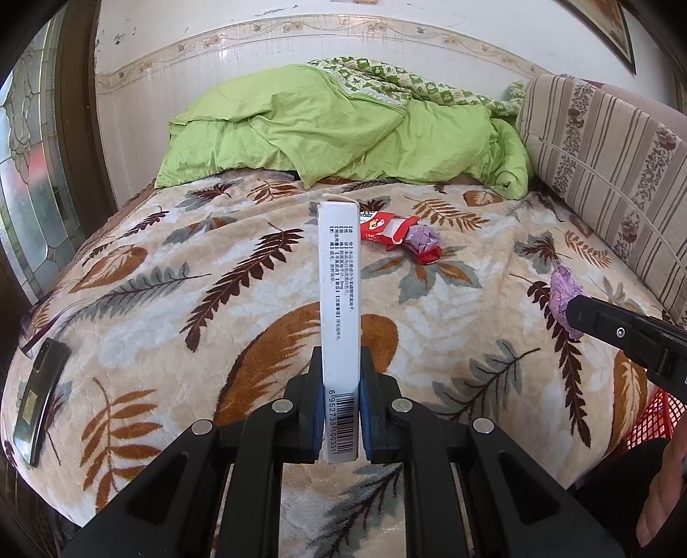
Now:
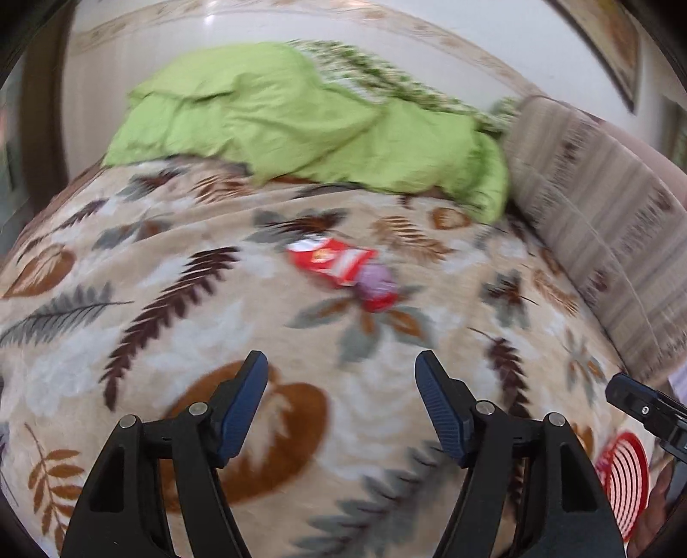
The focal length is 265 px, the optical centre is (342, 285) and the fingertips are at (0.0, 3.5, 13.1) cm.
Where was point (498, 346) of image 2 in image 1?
[538, 287]
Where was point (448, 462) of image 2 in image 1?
[507, 373]
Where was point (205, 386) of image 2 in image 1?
[285, 322]
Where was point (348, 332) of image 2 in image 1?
[405, 279]
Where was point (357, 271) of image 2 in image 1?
[406, 231]
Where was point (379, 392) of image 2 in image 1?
[439, 319]
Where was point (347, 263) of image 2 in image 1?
[397, 227]
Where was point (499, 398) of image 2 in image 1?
[545, 324]
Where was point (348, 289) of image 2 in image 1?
[400, 249]
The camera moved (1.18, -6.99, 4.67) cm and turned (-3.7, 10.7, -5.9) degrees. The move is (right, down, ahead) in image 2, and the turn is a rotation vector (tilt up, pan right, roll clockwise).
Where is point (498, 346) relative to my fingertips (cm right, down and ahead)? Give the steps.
Same point in image 1: (538, 287)
Lens distortion: too large to triangulate
Depth by eye ≈ 28.5 cm
Right of the camera ≈ 19.6 cm
Down from the camera ≈ 7.6 cm
From the fingertips = (right, down, depth) − fingertips = (19.6, 7.6, 28.5) − (0.0, 3.5, 13.1) = (19.6, 4.1, 15.4) cm
Between the fingers? no
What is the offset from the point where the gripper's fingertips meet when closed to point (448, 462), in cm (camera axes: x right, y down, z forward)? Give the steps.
Same point in image 1: (507, 373)
Lens distortion: too large to triangulate
Depth by eye ≈ 16.9 cm
Right of the camera ≈ 8.7 cm
Down from the camera ≈ 14.6 cm
From the fingertips = (right, down, depth) − fingertips = (8.7, 14.6, 16.9) − (0.0, 3.5, 13.1) = (8.7, 11.1, 3.8) cm
Between the fingers? no
